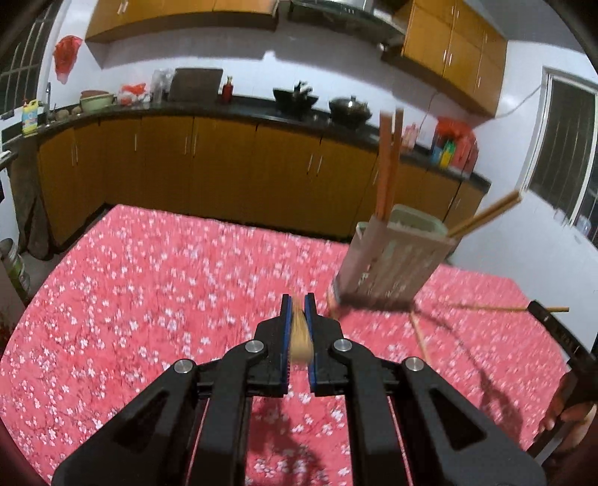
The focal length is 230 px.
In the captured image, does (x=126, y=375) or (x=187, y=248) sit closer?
(x=126, y=375)

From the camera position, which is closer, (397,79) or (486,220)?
(486,220)

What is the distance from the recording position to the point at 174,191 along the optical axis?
4.341 ft

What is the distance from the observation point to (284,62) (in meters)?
1.376

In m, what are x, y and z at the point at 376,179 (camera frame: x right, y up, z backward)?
(0.514, 0.415, -1.410)

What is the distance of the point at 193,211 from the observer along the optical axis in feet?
4.661

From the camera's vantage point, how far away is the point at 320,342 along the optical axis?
0.255 ft

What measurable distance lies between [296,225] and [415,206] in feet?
2.930

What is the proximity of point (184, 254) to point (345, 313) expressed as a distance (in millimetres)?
256

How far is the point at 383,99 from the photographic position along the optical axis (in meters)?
1.578

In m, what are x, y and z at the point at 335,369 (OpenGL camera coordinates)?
(0.012, -0.041, -0.066)

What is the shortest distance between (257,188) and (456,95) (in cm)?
193.0

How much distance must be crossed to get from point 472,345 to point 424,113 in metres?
2.101

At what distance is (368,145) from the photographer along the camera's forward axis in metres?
1.279

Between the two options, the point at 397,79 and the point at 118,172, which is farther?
the point at 397,79

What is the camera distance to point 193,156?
121.5 centimetres

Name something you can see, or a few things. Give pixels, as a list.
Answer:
- pale chopstick [299, 337]

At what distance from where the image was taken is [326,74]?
145.4cm
